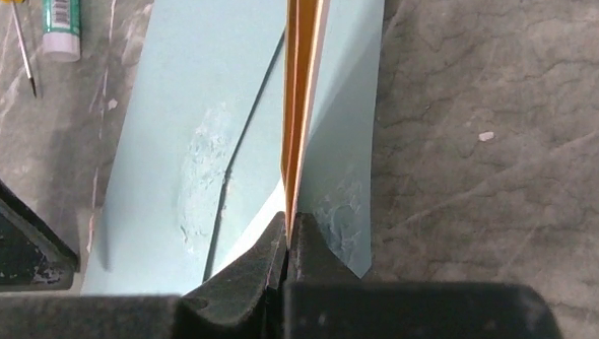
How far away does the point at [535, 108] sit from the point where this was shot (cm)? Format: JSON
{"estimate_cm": 13.1}

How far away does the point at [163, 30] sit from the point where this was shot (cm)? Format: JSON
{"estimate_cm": 22.8}

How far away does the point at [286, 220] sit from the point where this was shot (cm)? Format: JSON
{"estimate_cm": 13.6}

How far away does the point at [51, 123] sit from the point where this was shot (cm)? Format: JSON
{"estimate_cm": 29.0}

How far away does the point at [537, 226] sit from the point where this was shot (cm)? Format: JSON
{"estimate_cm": 13.0}

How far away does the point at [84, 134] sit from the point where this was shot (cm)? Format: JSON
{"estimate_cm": 26.7}

